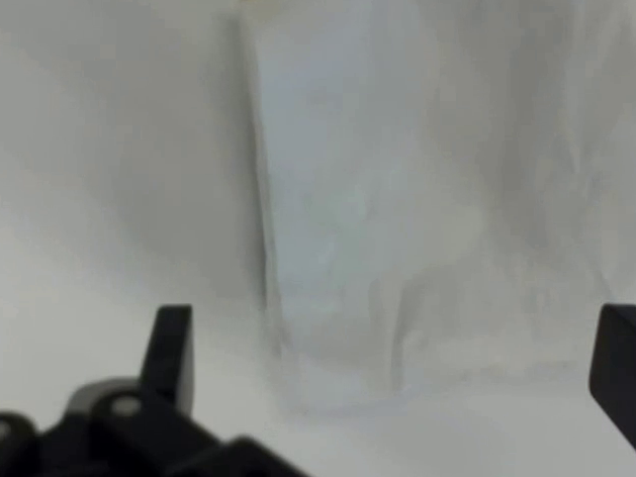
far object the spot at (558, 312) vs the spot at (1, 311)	spot at (558, 312)
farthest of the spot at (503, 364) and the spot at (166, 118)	spot at (503, 364)
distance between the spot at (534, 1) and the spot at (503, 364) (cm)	10
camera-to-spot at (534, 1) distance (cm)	21
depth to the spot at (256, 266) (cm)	20
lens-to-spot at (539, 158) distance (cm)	22
